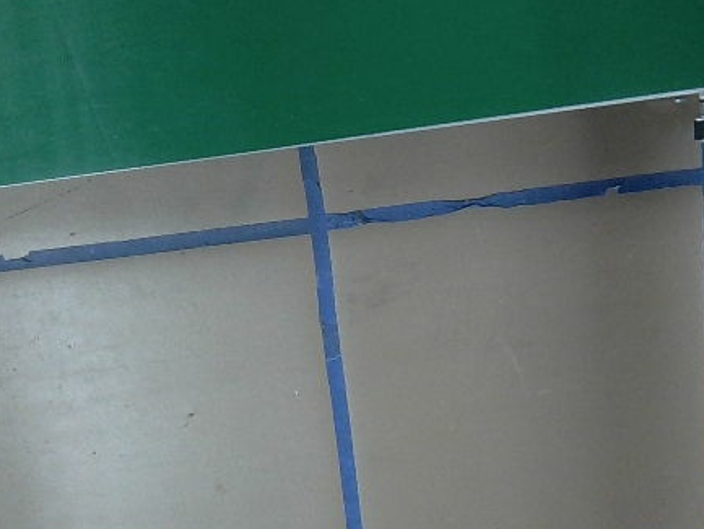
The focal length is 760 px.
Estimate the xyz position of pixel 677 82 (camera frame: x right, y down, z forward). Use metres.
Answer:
(0.160, -0.089, 0.377)

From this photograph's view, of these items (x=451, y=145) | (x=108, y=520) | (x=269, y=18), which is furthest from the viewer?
(x=108, y=520)

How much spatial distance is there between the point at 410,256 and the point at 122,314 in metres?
0.180

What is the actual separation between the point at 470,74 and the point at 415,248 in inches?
4.82

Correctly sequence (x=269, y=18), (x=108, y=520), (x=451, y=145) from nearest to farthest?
(x=269, y=18) → (x=451, y=145) → (x=108, y=520)

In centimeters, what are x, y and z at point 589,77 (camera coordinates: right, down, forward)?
(11.6, -9.1, 37.5)

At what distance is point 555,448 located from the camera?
1.593 ft

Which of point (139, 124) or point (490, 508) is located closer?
point (139, 124)

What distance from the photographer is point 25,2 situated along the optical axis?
358 millimetres

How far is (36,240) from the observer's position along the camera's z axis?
0.450 metres

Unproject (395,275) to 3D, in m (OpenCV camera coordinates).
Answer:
(0.027, 0.007, 0.463)

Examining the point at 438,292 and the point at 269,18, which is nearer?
the point at 269,18

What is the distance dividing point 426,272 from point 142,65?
0.667 ft

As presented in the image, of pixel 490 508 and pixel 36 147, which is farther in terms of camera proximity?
pixel 490 508

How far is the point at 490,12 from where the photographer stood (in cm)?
36.9

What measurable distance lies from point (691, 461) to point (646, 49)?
27.0cm

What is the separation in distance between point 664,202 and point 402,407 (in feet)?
0.664

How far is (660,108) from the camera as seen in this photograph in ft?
1.485

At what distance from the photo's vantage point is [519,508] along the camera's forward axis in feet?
1.613

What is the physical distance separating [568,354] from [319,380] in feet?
0.513

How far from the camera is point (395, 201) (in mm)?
456

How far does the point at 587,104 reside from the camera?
377mm

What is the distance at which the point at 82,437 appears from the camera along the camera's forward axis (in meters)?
0.472
